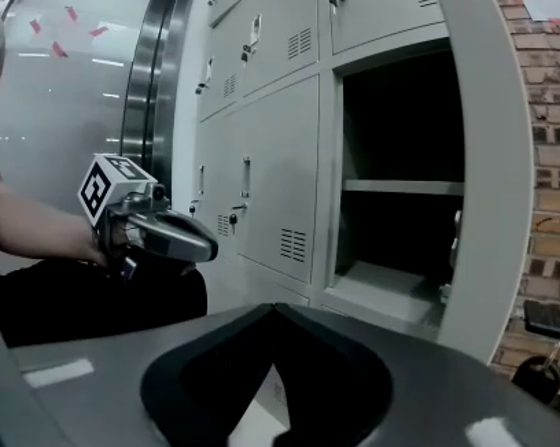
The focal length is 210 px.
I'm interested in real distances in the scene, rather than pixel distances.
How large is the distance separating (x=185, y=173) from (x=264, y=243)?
1.623 feet

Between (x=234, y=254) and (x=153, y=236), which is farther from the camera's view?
(x=234, y=254)

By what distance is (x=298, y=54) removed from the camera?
0.38 meters

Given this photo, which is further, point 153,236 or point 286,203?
point 286,203

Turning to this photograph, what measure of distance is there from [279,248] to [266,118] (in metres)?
0.31

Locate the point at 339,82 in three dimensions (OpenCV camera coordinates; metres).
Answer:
(0.114, -0.266, 0.337)

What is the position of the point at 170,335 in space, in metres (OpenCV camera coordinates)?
(-0.038, 0.040, 0.064)

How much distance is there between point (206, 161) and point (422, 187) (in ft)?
2.14

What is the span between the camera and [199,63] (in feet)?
2.34

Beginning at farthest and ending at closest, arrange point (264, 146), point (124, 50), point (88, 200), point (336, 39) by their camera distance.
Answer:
1. point (124, 50)
2. point (264, 146)
3. point (336, 39)
4. point (88, 200)

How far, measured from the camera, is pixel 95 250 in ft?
0.72

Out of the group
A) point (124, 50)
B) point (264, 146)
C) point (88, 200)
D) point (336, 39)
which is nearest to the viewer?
point (88, 200)

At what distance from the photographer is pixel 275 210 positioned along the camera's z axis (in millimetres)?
457

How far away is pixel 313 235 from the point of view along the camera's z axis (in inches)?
15.34

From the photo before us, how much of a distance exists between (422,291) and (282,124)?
0.45m

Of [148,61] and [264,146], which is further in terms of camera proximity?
[148,61]

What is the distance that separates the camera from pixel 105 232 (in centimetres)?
20.1

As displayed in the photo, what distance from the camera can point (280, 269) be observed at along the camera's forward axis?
17.94 inches

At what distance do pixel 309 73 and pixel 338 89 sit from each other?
81 millimetres

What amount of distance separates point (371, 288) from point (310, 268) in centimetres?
12.5

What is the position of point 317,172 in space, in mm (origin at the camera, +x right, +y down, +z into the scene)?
(71, -96, 375)

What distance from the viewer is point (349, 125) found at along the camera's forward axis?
0.38 m

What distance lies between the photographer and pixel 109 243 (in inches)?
8.13
